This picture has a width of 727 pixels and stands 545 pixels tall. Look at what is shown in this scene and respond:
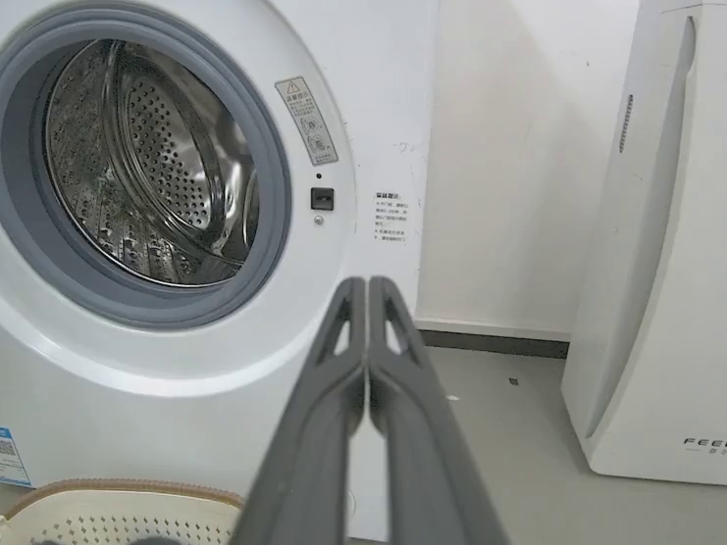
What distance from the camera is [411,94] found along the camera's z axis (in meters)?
0.395

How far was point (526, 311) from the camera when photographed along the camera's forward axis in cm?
102.6

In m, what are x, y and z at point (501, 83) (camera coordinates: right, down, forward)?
(0.248, -0.338, 0.858)

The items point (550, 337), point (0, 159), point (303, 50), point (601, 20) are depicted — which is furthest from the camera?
point (550, 337)

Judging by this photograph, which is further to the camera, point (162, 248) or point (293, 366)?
point (162, 248)

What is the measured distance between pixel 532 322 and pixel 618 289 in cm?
36.2

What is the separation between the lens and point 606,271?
72.2 centimetres

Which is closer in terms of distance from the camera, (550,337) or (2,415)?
(2,415)

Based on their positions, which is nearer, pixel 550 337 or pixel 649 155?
pixel 649 155

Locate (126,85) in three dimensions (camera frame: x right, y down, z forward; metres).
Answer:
(-0.411, -0.325, 0.824)

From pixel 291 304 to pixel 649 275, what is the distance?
1.534 ft

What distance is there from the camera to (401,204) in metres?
0.435

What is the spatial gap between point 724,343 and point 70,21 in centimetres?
82.0

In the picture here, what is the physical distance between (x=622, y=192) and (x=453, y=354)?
0.527 m

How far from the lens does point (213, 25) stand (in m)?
0.412

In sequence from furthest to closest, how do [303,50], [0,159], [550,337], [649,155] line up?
[550,337] → [649,155] → [0,159] → [303,50]

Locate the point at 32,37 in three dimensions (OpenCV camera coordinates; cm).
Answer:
(-31.0, -22.0, 43.8)

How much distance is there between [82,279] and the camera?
1.816 feet

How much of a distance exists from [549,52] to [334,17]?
0.593m

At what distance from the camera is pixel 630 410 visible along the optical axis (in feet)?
2.271

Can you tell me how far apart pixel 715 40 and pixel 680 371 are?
1.340ft

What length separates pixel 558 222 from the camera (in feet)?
3.085

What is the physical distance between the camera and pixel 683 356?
2.080ft
